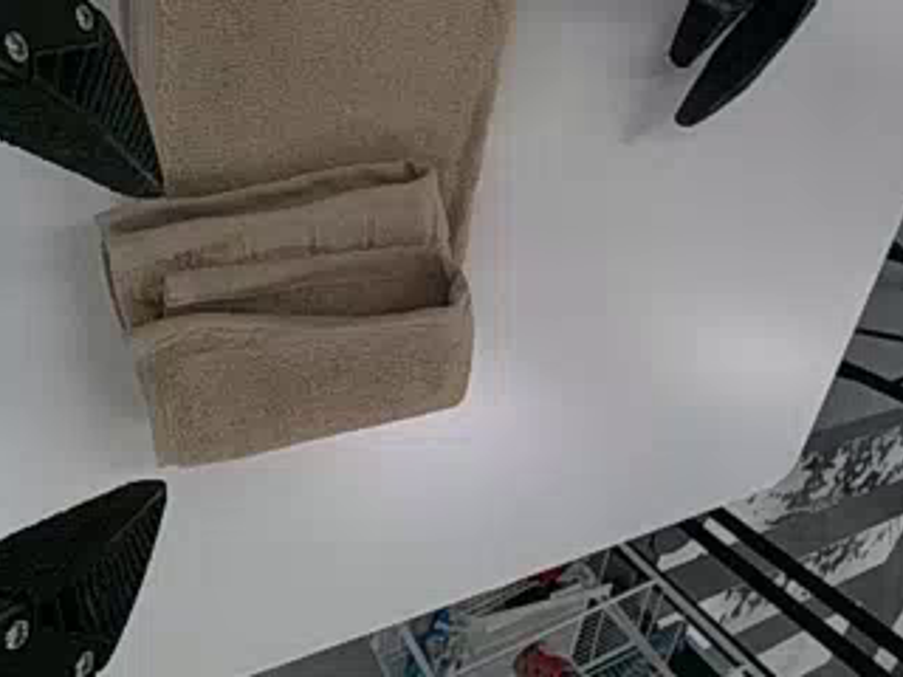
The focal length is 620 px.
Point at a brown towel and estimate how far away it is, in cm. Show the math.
Pixel: (289, 286)
Edges: (132, 343), (456, 268)
Apparent size = √((456 - 132)² + (343 - 268)²) = 333 px
True size ≈ 15.7 cm
Depth = focal length × true size / apparent size = 620 × 15.7 / 333 = 29.2 cm
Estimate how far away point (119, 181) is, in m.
0.176
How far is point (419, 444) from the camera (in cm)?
42.1
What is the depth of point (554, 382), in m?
0.457
